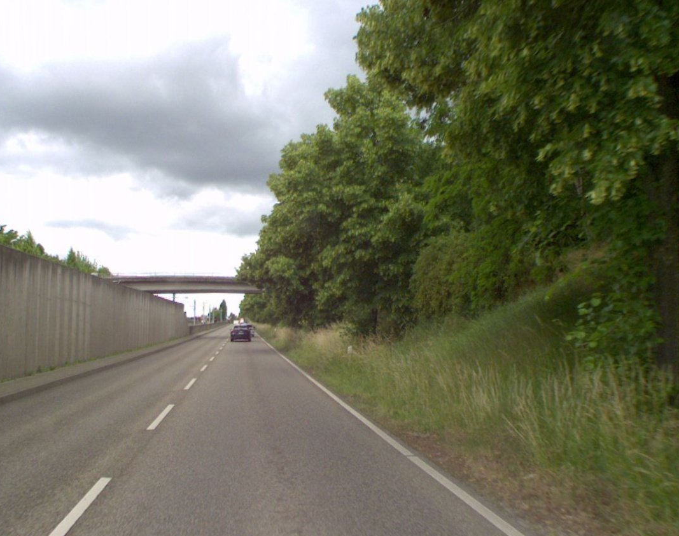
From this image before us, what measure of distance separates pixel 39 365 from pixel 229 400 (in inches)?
297

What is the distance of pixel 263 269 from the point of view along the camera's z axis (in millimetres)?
33876

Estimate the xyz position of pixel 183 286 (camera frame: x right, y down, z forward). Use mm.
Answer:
(-16852, 1925, 63570)

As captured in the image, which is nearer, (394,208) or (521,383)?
(521,383)

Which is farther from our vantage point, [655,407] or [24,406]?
[24,406]

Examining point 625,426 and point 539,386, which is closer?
point 625,426

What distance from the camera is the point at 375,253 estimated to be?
65.7 feet

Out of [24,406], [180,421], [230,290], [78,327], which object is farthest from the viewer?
[230,290]

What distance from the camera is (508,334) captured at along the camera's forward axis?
1261 centimetres

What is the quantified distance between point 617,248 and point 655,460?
251cm

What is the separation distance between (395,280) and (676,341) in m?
12.3

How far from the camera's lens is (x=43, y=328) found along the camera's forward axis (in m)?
16.9

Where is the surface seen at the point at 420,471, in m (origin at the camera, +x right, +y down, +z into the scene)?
(0.80, 2.12, 6.54)

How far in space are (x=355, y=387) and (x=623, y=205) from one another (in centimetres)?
826

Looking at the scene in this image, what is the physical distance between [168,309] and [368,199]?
1222 inches

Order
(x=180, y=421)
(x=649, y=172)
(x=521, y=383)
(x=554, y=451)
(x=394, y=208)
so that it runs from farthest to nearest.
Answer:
1. (x=394, y=208)
2. (x=180, y=421)
3. (x=521, y=383)
4. (x=649, y=172)
5. (x=554, y=451)

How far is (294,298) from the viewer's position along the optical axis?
33599 millimetres

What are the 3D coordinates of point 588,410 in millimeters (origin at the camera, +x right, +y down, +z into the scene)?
(2425, 1445, 6613)

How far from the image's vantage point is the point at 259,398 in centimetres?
1296

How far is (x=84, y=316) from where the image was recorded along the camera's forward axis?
70.7ft

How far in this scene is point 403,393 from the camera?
477 inches

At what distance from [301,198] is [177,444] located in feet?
43.4

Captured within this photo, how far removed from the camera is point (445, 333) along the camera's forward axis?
16.6 meters
